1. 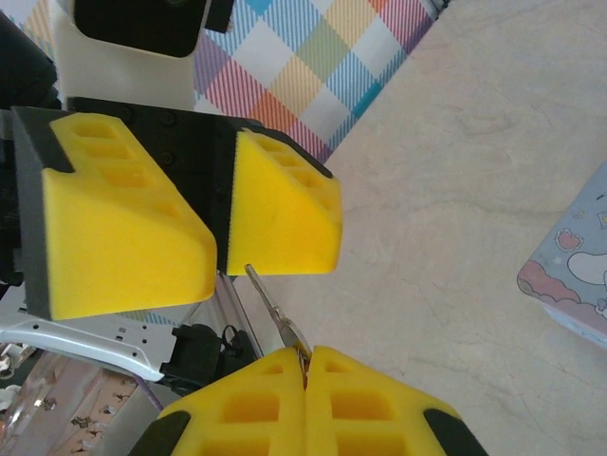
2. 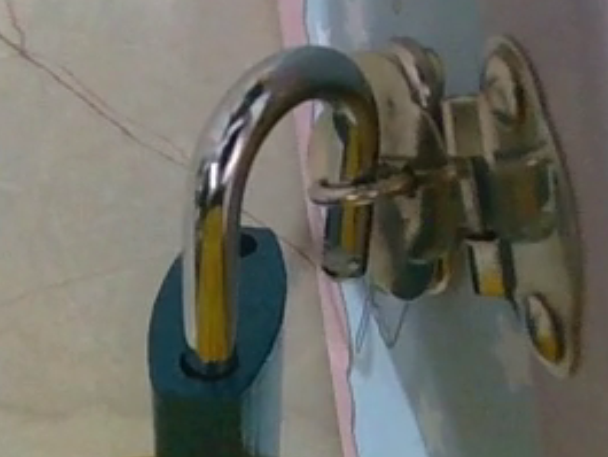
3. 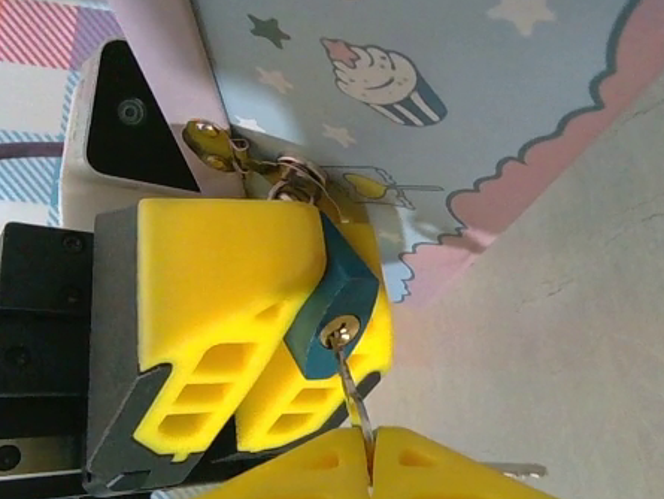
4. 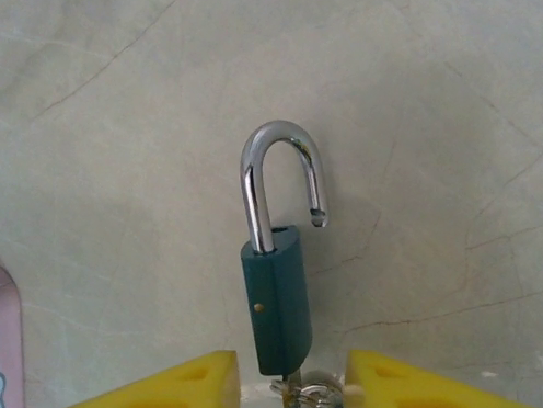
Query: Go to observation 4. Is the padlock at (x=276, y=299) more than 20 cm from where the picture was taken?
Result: No
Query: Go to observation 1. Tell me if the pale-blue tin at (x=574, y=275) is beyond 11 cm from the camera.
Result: Yes
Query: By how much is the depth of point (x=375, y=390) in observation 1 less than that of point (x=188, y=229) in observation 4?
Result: 4.0 cm
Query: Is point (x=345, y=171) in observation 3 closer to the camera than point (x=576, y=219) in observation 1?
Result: Yes
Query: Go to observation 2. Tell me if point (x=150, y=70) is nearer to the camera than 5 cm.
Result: No
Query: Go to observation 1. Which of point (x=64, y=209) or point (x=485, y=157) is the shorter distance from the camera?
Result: Point (x=64, y=209)
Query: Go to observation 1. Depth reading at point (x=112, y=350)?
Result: Approximately 43.5 cm
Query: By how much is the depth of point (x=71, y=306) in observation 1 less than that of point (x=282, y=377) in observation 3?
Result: 4.2 cm
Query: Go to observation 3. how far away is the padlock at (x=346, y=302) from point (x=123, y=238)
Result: Approximately 5.1 cm
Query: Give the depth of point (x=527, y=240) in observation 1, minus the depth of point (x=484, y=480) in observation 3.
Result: 30.1 cm
